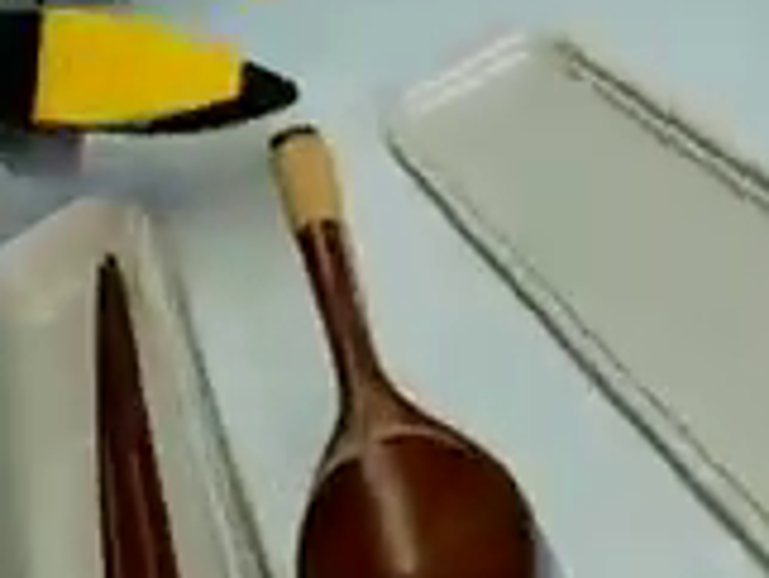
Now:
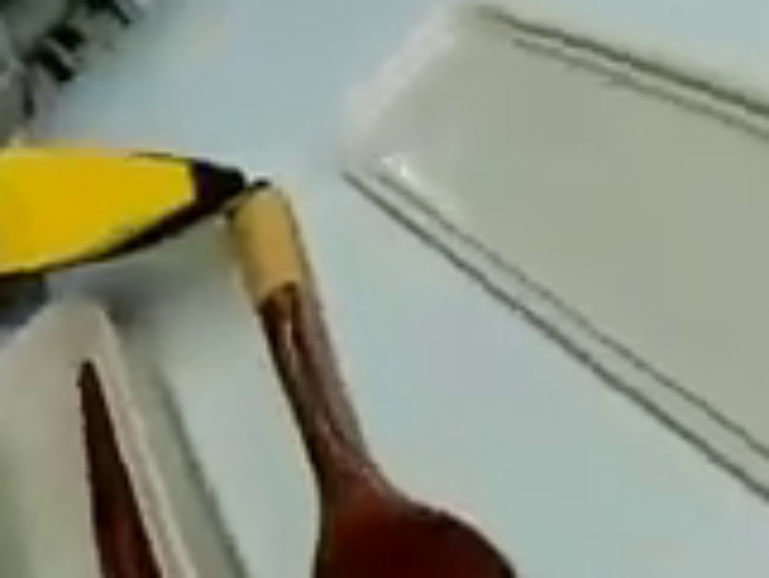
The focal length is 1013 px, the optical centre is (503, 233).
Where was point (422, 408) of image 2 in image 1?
[440, 371]
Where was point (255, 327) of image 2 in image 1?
[291, 250]
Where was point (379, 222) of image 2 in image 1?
[420, 199]
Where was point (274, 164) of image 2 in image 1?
[321, 115]
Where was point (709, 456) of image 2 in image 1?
[677, 466]
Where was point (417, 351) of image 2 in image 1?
[438, 318]
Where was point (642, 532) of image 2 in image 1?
[607, 514]
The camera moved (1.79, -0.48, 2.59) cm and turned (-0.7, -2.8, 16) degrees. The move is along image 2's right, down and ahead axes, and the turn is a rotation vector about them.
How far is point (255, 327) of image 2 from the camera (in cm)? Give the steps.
Match in image 1: (291, 250)
Lens distortion: small
Corrected for the turn = (291, 250) rotated by (0.7, 2.8, -16) degrees = (353, 288)
Shift in x = 353 − 255 = 98 px
Pixels from centre = 353 − 503 = -150 px
Depth = (focal length × move right − pixels from centre × move ahead) ÷ shift = (1013 × 1.79 − (-150) × 2.59) ÷ 98 = (1813.27 − (-388.5)) ÷ 98 = 2201.77 ÷ 98 = 22.5 cm
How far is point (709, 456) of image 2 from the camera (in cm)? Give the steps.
Match in image 1: (677, 466)
Lens distortion: small
Corrected for the turn = (677, 466) rotated by (0.7, 2.8, -16) degrees = (784, 391)
Shift in x = 784 − 709 = 75 px
Pixels from centre = 784 − 503 = 281 px
Depth = (focal length × move right − pixels from centre × move ahead) ÷ shift = (1013 × 1.79 − 281 × 2.59) ÷ 75 = (1813.27 − 727.79) ÷ 75 = 1085.48 ÷ 75 = 14.5 cm
